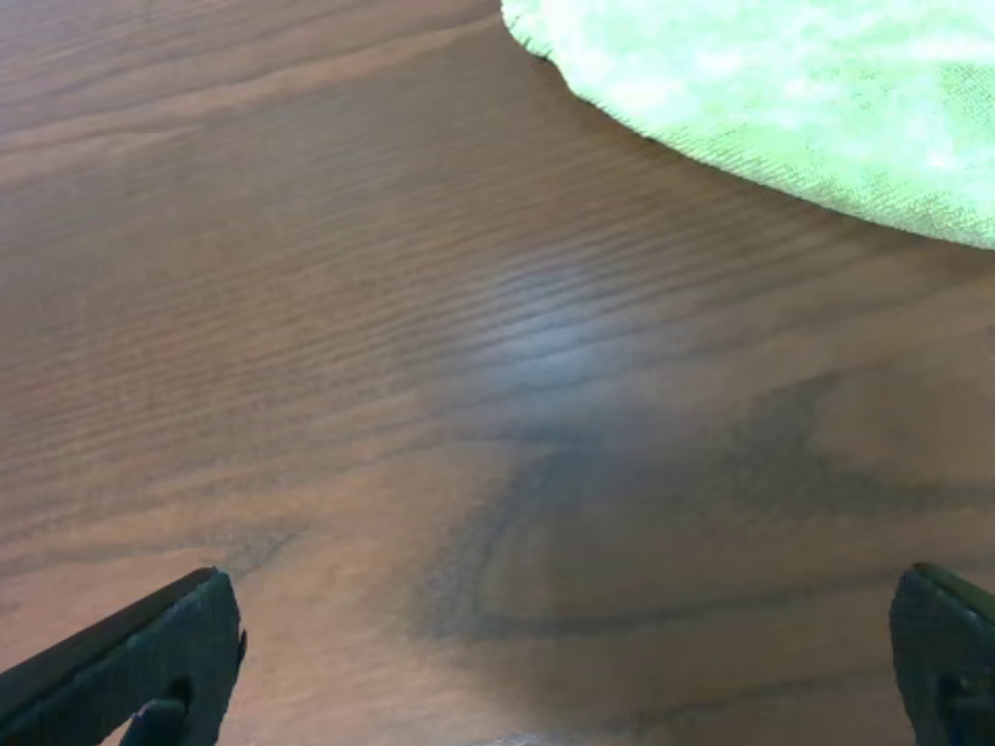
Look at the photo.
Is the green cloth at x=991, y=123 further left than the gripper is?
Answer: no
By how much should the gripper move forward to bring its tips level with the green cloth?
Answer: 0.124 m
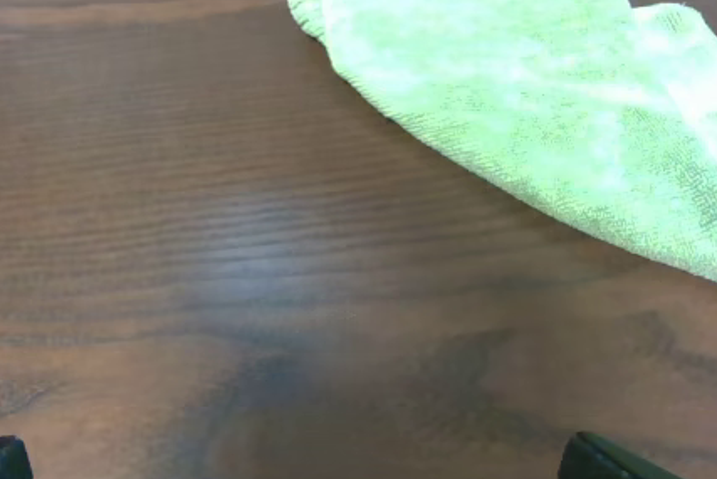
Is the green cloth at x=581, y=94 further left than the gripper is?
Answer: no
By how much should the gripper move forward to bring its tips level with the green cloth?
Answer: 0.161 m
